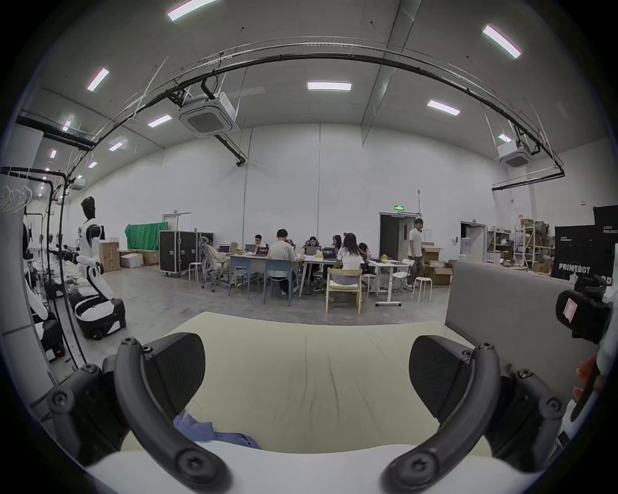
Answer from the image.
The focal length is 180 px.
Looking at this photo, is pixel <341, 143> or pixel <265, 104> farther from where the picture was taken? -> Pixel <341, 143>
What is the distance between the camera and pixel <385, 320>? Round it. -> 2.4 meters
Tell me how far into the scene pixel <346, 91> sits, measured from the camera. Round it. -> 4.1 meters
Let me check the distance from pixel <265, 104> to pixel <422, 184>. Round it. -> 6.2 meters
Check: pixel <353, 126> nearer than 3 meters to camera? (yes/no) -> No
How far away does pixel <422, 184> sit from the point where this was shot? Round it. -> 5.8 meters
